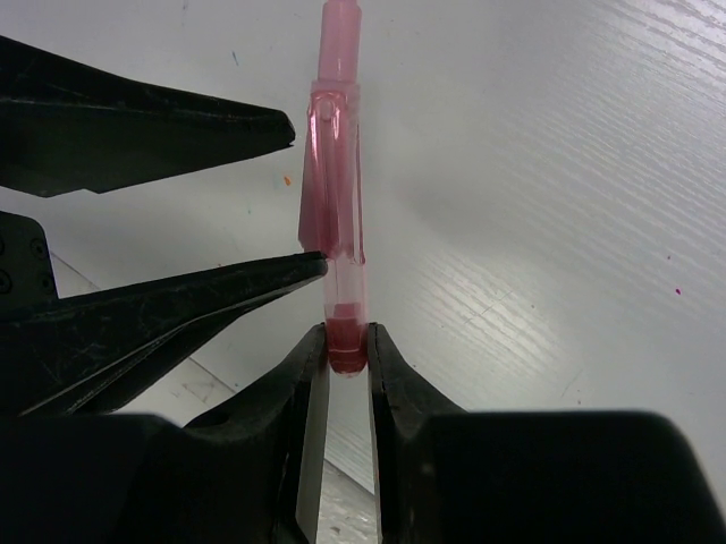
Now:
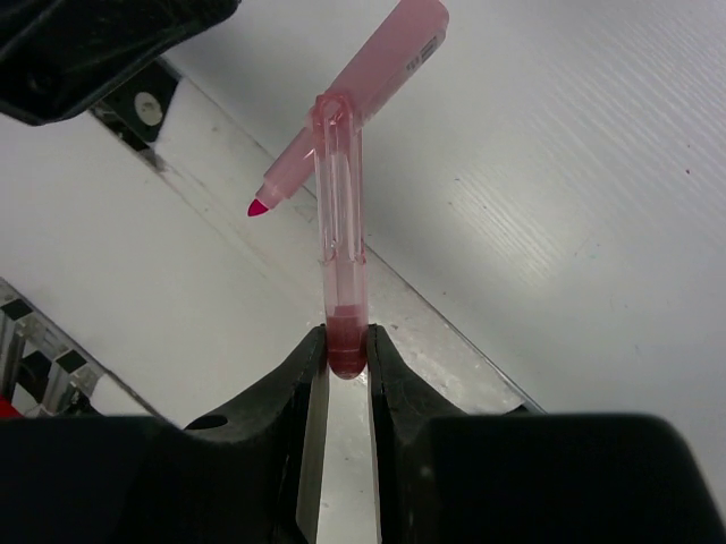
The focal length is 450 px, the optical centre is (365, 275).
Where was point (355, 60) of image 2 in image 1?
moved
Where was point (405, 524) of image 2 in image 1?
on the gripper
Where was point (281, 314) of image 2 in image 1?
hidden
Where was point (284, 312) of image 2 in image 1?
hidden
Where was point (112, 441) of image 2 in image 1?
on the gripper
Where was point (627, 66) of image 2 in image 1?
[556, 167]
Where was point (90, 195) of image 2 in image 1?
out of view
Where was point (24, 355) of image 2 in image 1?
out of view
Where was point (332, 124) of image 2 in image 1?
moved
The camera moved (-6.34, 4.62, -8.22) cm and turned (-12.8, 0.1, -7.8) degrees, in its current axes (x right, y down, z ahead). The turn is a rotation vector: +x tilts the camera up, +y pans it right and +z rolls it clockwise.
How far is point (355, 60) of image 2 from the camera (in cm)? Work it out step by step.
Same point in image 1: it moved, so can't triangulate
Depth ≈ 13.0 cm
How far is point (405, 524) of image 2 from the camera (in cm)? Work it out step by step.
Same point in image 1: it moves with the camera, so can't triangulate
Depth ≈ 5.3 cm
